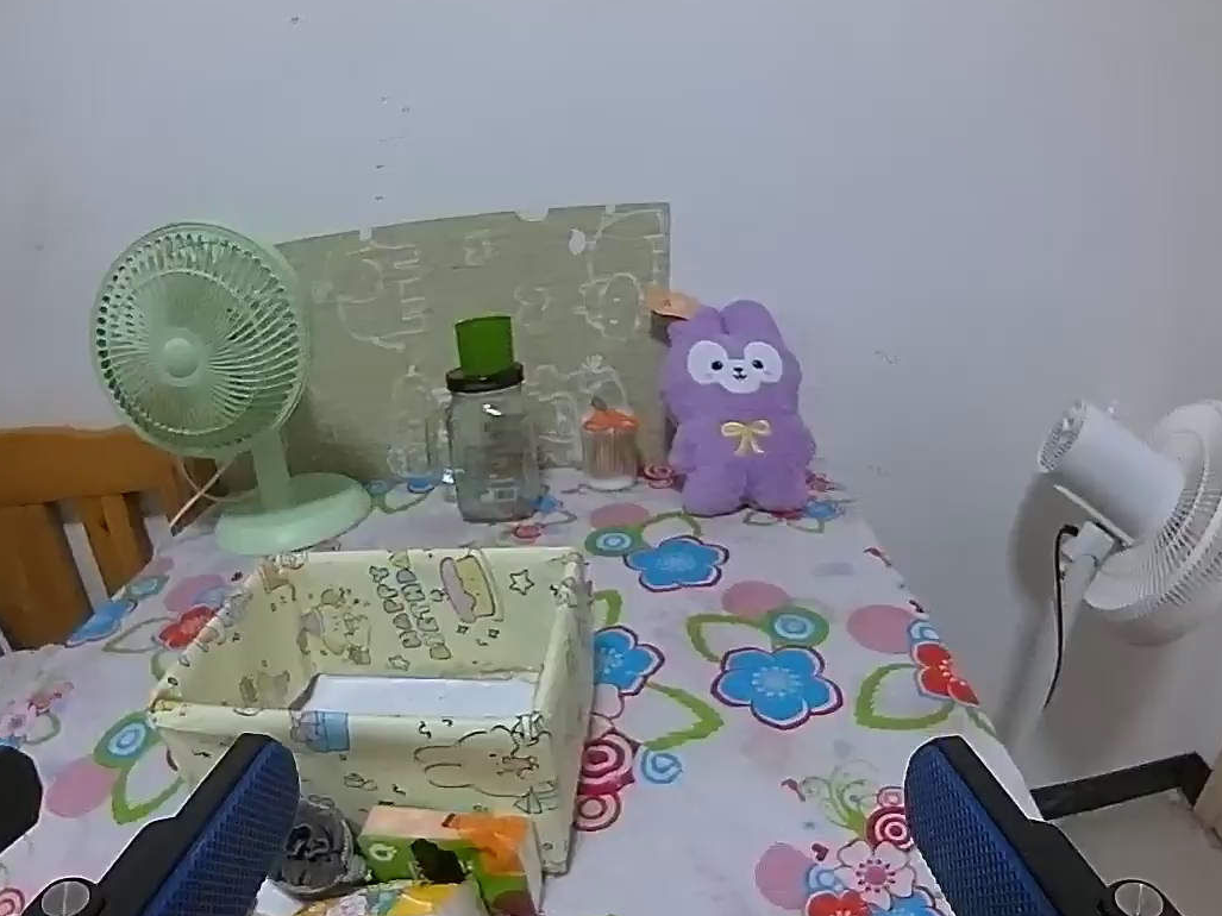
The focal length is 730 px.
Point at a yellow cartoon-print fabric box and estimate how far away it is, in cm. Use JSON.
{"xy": [324, 612], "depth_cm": 43.3}
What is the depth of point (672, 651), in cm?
48.2
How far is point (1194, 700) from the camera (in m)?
0.98
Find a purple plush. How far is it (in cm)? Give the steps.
Pixel: (727, 381)
Opposite edges: (673, 417), (797, 403)
Span in pixels = sqrt((797 - 673)^2 + (417 - 403)^2) = 125 px
Physical span ≈ 12.0 cm
Depth = focal length * physical span / span in pixels = 730 * 12.0 / 125 = 70.1 cm
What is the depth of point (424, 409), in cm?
79.4
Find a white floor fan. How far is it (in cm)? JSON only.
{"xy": [1177, 509], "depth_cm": 58.3}
